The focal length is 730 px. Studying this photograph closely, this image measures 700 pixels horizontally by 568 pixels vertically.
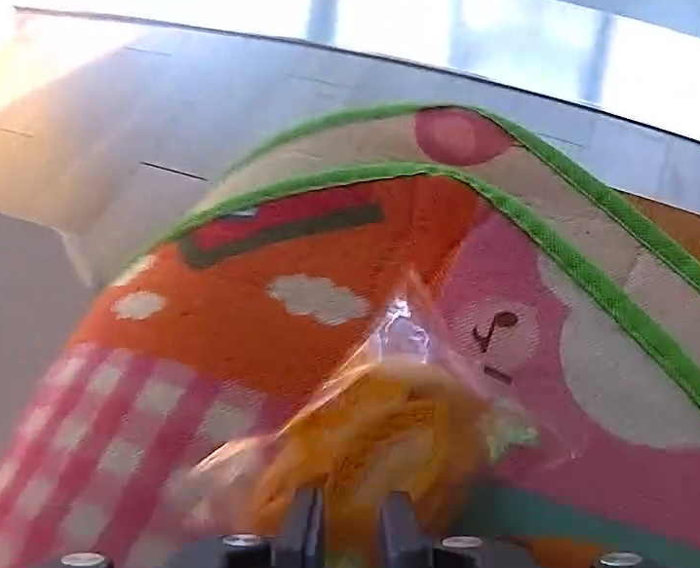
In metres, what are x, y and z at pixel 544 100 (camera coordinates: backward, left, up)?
(-1.128, -0.314, 0.301)

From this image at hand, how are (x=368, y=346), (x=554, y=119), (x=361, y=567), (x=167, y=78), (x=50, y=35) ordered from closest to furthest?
(x=361, y=567), (x=368, y=346), (x=554, y=119), (x=167, y=78), (x=50, y=35)

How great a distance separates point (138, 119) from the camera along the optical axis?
119.0 centimetres

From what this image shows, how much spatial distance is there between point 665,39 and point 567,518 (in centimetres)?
127.1

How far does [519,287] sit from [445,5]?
1204mm

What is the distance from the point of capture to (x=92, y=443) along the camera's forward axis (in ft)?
0.83

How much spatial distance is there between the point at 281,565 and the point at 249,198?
0.24 m

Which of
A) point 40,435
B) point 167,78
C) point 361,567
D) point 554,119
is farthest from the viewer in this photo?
point 167,78

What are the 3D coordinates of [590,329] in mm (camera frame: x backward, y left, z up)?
(-256, -88, -16)

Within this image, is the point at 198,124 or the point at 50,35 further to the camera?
the point at 50,35

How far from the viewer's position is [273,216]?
1.004 feet

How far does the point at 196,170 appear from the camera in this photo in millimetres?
1095

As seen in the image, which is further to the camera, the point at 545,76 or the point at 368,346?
the point at 545,76

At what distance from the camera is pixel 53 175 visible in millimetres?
1123

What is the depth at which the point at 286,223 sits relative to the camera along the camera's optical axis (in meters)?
0.30

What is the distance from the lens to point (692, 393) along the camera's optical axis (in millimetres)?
237

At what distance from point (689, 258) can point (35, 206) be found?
103.8 centimetres

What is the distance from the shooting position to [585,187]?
302 mm

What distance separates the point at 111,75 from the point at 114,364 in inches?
45.15

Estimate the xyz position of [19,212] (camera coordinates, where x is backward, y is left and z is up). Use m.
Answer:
(-1.080, 0.530, 0.121)

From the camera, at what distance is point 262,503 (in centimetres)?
20.2

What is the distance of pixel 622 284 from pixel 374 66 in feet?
3.35

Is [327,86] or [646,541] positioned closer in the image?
[646,541]
